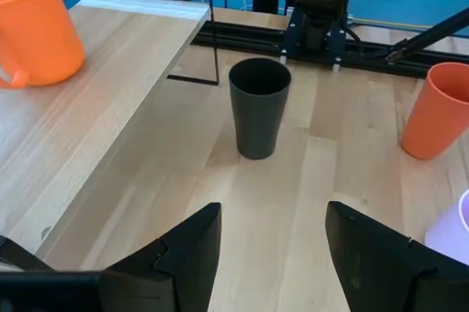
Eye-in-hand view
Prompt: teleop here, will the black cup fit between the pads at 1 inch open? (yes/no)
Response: No.

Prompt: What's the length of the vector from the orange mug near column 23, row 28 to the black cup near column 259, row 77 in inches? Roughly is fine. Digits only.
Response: 10

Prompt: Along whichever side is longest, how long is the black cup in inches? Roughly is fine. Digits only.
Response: 6

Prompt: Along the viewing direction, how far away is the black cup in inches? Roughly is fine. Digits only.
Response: 16

